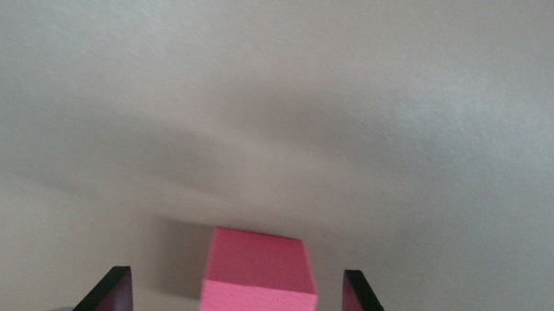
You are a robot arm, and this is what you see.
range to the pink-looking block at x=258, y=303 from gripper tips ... 31mm
